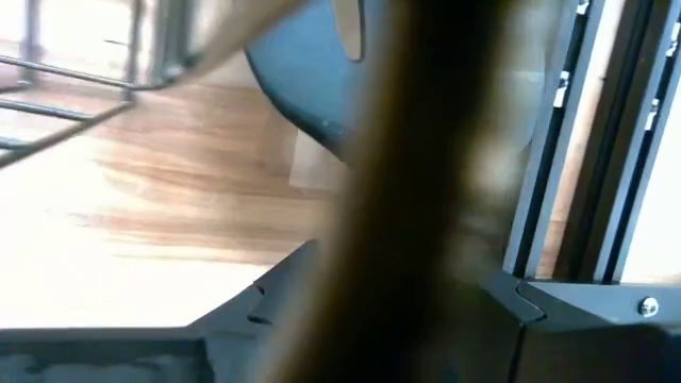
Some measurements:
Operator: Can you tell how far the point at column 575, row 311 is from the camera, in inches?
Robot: 2.4 in or so.
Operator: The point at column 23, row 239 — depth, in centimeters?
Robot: Maybe 11.3 cm.
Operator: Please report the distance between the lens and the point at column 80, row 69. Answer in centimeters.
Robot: About 10.9 cm from the camera.
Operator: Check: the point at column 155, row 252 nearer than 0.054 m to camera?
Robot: nope
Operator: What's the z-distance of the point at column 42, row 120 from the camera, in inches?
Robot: Its depth is about 4.3 in.
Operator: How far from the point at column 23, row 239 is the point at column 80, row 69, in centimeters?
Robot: I'd say 5.9 cm.
